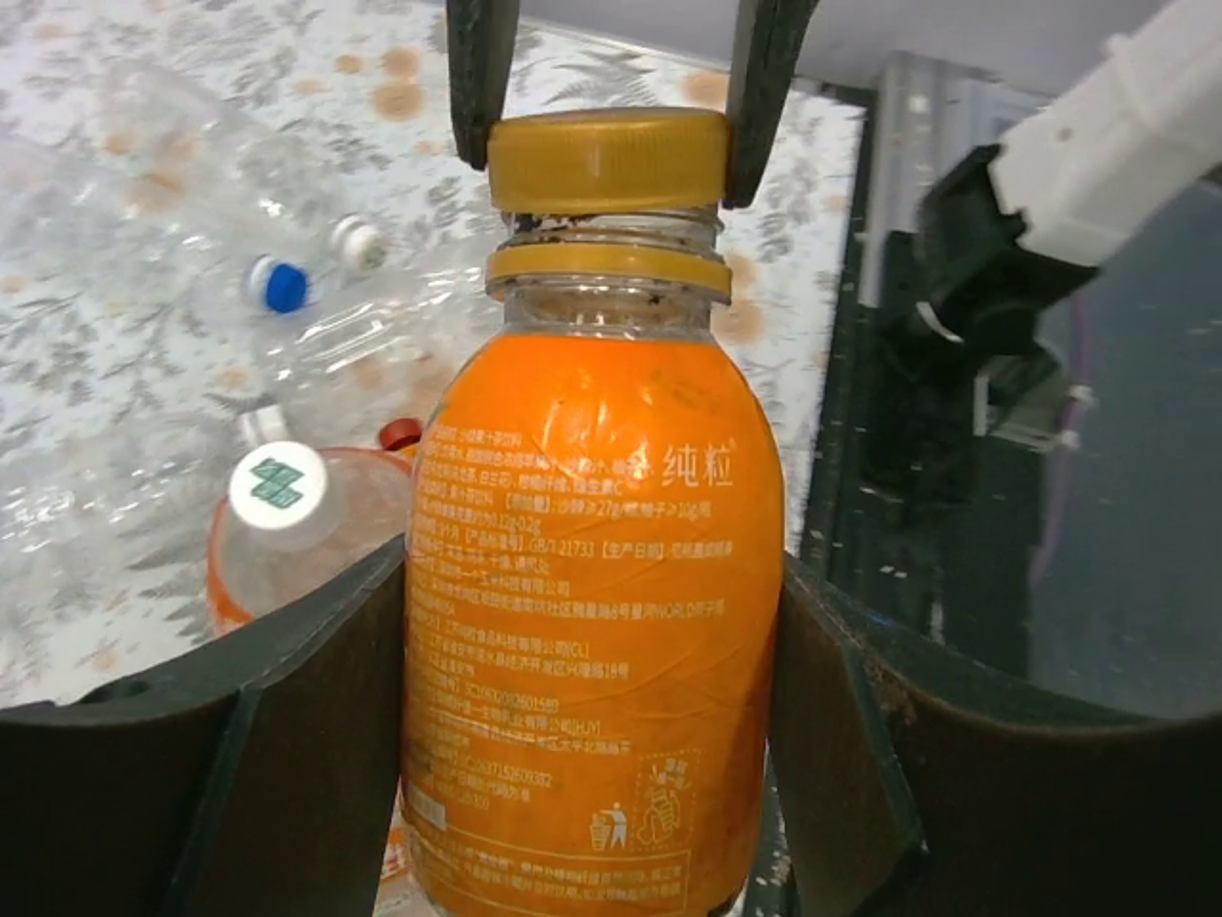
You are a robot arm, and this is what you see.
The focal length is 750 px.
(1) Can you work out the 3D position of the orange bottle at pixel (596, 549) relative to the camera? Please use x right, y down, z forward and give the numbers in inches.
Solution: (0.0, 0.4, 3.8)
